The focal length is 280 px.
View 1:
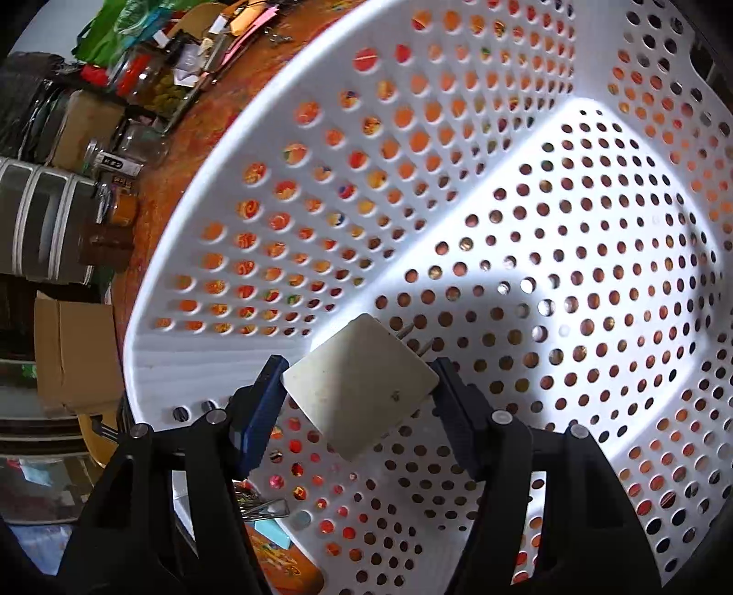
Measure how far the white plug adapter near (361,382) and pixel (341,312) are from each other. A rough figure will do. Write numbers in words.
ninety-four millimetres
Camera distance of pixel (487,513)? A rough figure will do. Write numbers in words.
forty-one millimetres
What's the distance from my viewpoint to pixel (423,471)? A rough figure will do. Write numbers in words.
one hundred forty-eight millimetres
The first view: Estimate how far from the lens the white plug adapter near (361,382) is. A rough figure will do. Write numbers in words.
one hundred three millimetres
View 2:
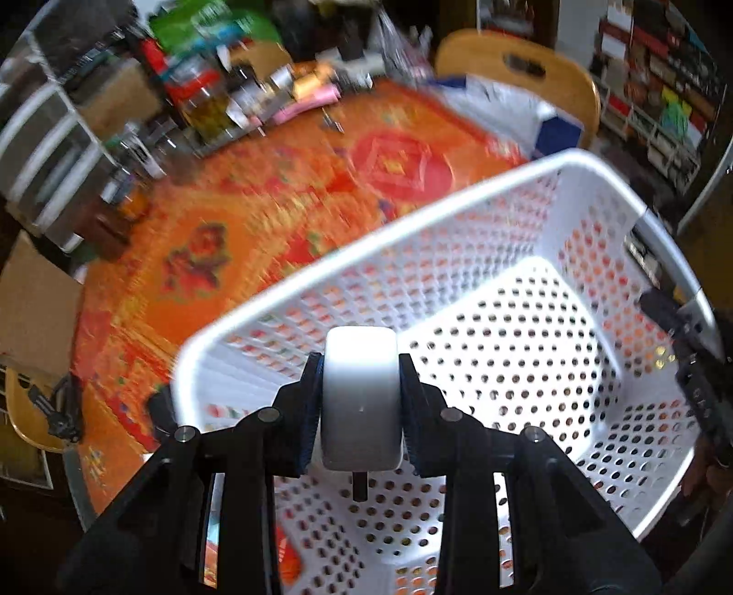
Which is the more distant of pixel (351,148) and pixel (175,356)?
pixel (351,148)
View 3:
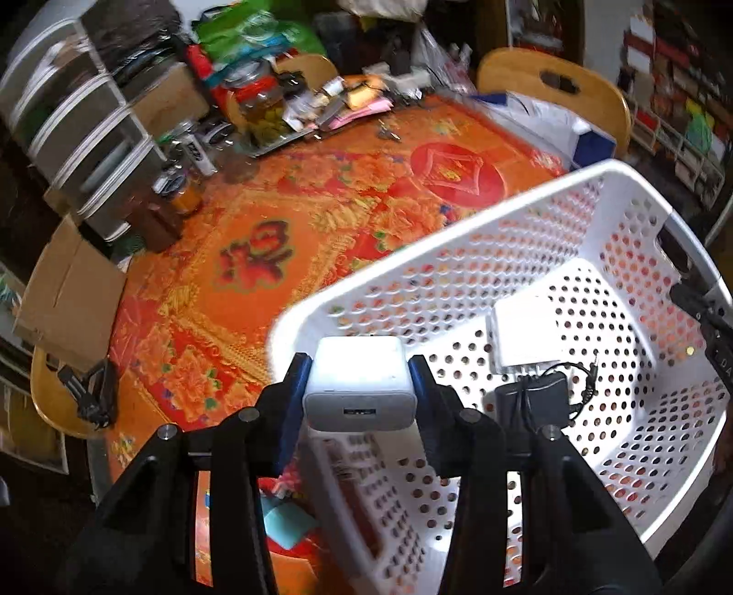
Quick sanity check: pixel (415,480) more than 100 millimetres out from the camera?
yes
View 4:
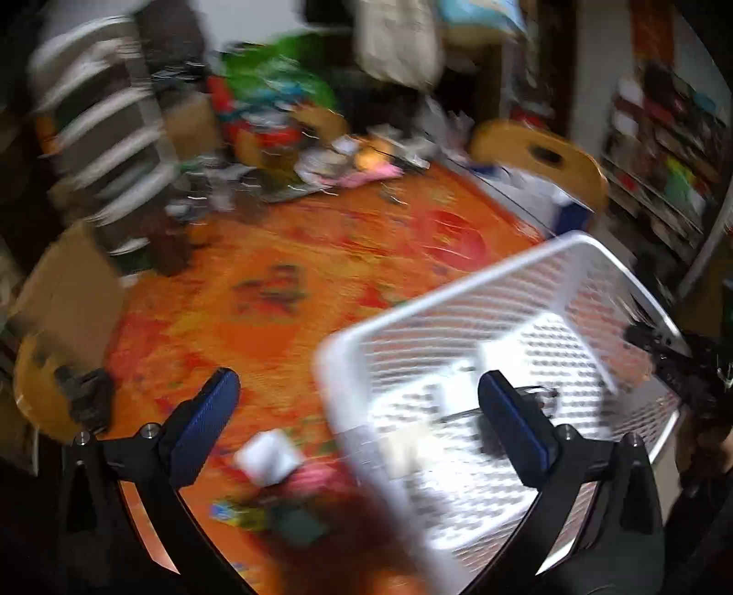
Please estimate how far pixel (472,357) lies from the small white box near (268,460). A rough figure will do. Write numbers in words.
two hundred twenty-three millimetres
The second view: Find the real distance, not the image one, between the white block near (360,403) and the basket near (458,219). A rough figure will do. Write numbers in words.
one hundred twelve millimetres
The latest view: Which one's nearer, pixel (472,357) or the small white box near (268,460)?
the small white box near (268,460)
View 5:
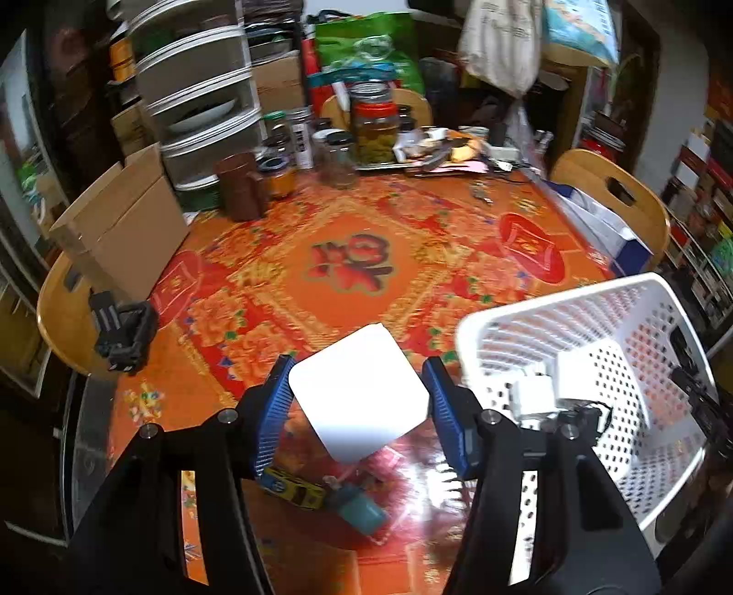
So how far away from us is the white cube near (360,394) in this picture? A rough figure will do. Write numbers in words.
ninety-seven millimetres
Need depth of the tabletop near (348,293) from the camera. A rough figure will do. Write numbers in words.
three hundred seventy-five millimetres
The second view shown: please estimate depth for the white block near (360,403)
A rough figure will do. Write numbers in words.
ninety-five millimetres
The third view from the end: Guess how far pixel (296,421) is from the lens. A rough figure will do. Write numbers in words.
eighty-five millimetres
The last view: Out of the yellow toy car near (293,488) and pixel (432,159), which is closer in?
the yellow toy car near (293,488)
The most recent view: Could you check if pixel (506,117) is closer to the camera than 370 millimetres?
no
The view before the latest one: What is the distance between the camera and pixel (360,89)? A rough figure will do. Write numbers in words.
nine hundred fifty-nine millimetres
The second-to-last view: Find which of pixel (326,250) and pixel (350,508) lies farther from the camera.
pixel (326,250)
